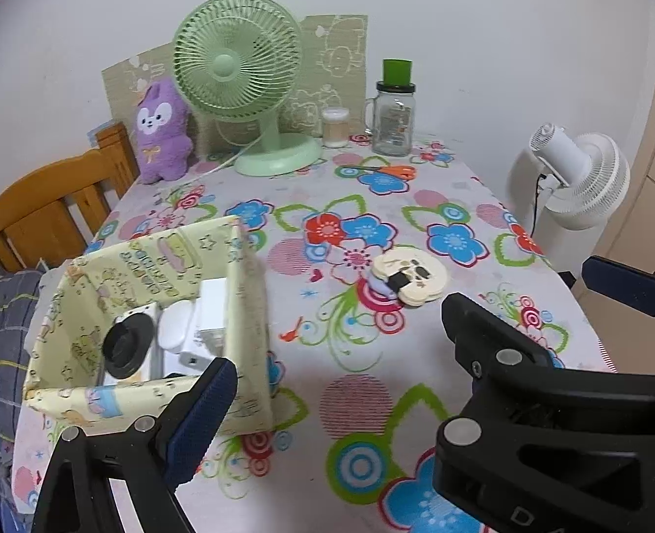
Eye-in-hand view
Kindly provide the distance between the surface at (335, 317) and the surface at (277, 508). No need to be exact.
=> 179 mm
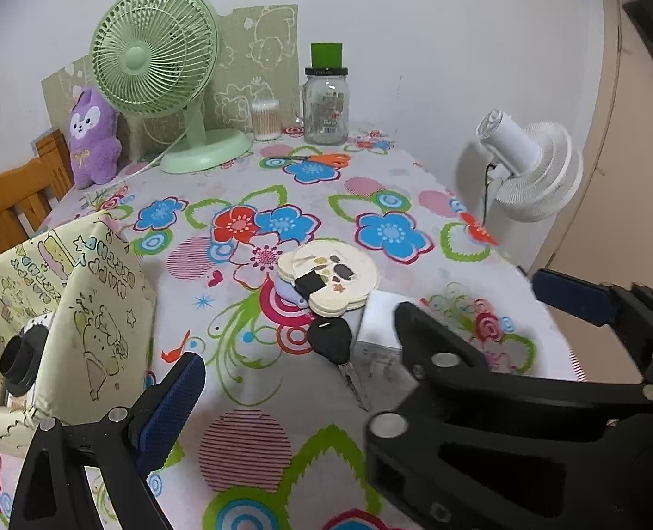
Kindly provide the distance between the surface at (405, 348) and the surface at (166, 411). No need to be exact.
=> 81 mm
